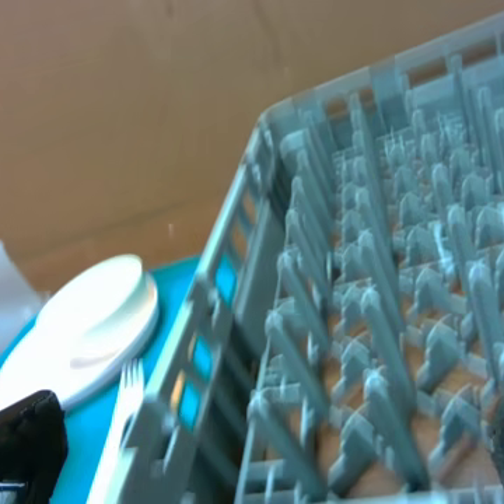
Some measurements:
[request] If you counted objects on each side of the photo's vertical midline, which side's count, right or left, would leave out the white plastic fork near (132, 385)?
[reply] right
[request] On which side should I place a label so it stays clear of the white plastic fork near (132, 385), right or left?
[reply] right
